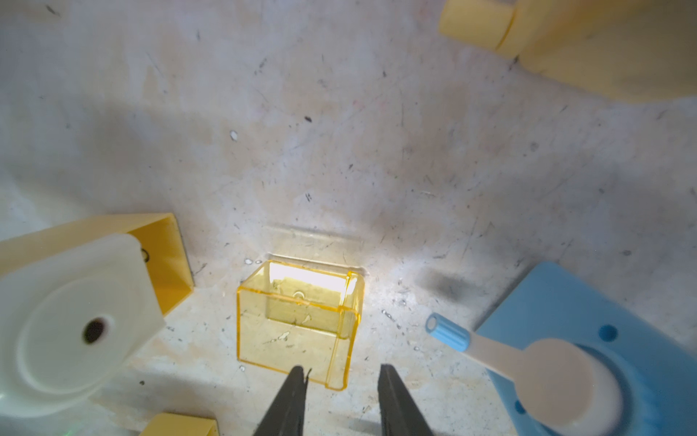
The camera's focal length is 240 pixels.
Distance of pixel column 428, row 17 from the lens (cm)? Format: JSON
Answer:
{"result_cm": 9.8}
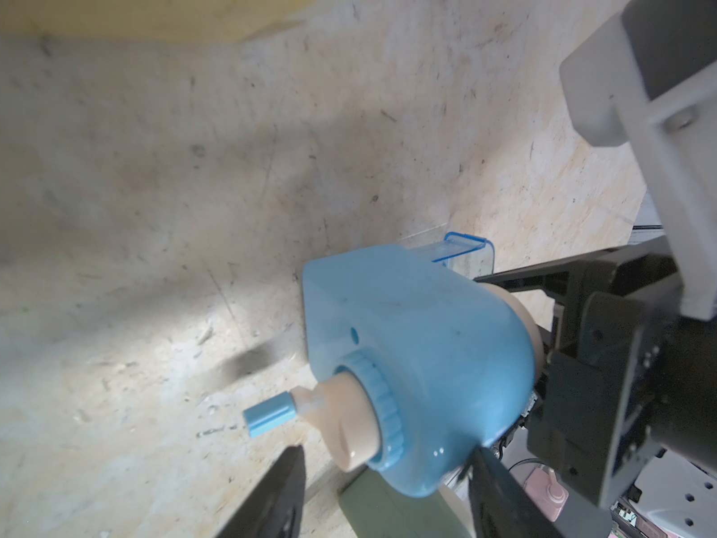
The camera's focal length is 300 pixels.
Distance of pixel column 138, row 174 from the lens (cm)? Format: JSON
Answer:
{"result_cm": 8.5}
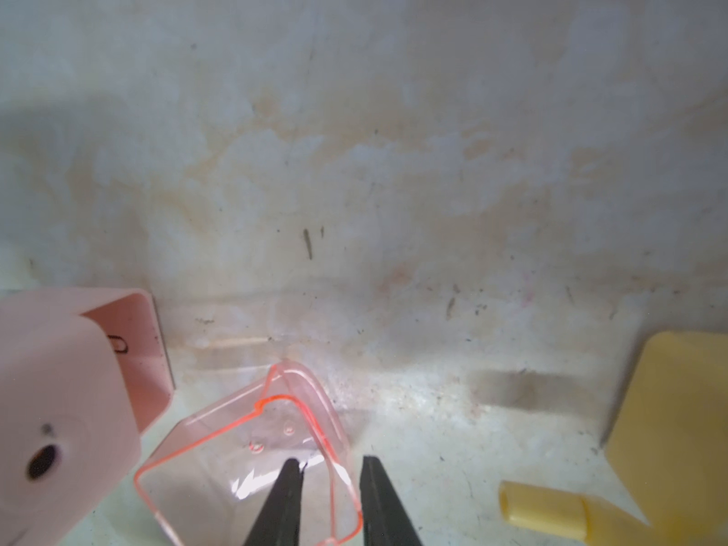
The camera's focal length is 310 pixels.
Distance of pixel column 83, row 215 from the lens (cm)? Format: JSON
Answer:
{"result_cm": 11.4}
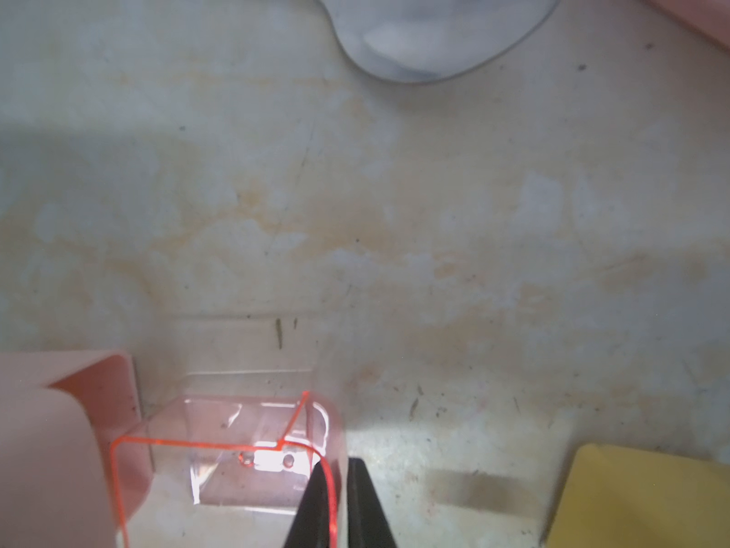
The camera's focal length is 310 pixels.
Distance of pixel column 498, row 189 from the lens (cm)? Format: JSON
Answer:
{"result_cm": 9.6}
